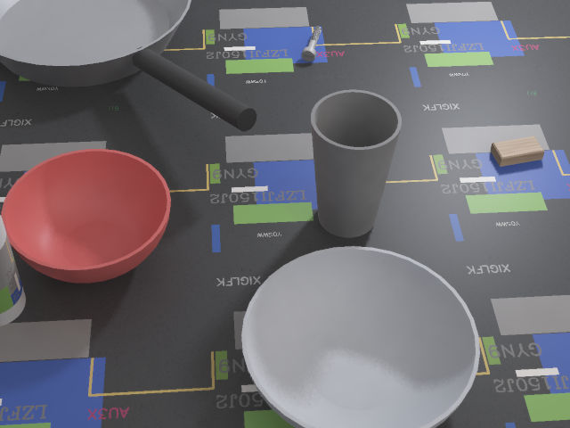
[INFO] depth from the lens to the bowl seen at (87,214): 0.815 meters
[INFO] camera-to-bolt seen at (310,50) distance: 0.967 meters
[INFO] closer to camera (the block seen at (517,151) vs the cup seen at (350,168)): the cup
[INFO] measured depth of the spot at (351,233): 0.804 meters
